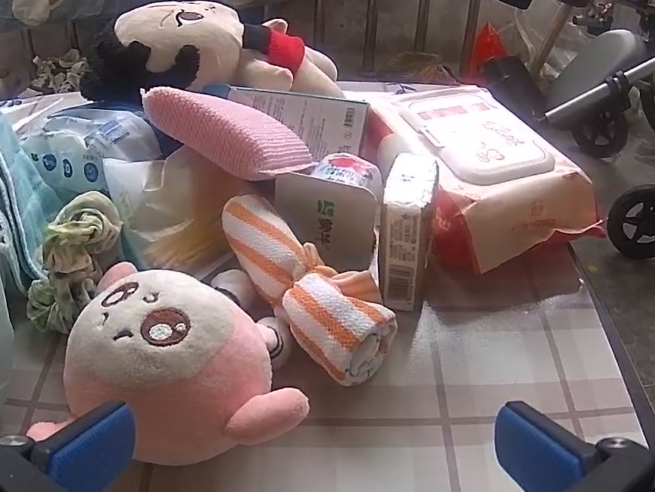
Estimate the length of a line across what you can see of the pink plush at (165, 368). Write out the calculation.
Actual size ≈ 9.9 cm
Edges: (66, 346), (309, 400)
Apparent size = √((309 − 66)² + (400 − 346)²) = 249 px
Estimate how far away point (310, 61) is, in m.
0.487
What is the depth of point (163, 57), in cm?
41.3
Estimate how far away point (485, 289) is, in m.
0.358
